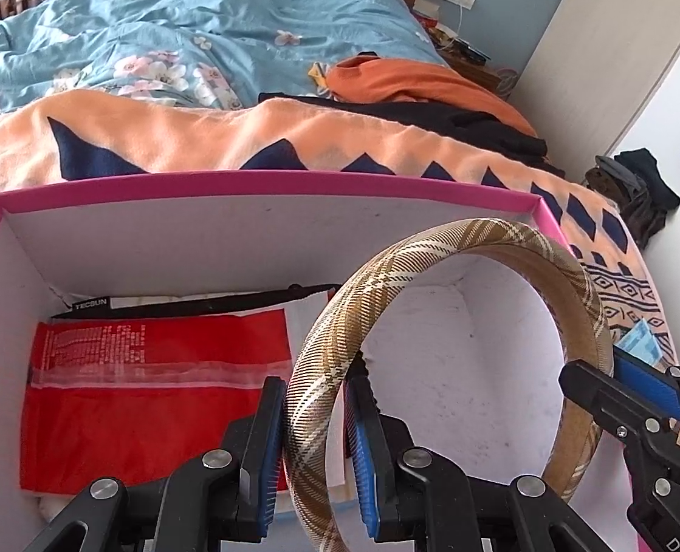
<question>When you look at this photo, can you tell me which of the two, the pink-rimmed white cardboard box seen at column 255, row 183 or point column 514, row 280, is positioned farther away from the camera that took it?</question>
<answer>point column 514, row 280</answer>
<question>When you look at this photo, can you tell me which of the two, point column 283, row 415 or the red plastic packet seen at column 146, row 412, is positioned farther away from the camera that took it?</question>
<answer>red plastic packet seen at column 146, row 412</answer>
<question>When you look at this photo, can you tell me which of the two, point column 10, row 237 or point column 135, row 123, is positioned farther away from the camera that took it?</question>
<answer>point column 135, row 123</answer>
